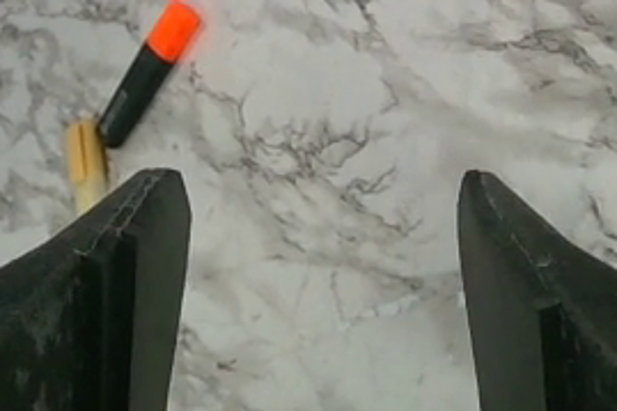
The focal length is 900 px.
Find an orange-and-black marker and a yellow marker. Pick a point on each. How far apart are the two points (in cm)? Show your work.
Orange-and-black marker: pixel (175, 28), depth ≈ 57.0 cm
Yellow marker: pixel (88, 171), depth ≈ 58.9 cm
Gap across the image ≈ 11.1 cm
Depth gap = 58.9 - 57.0 = 1.9 cm
Straight-line distance = √(gap across the image² + depth gap²) = √(11.1² + 1.9²) = 11.3 cm
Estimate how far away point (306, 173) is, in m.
0.50
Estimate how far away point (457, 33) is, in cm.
46.6
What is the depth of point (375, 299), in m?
0.46
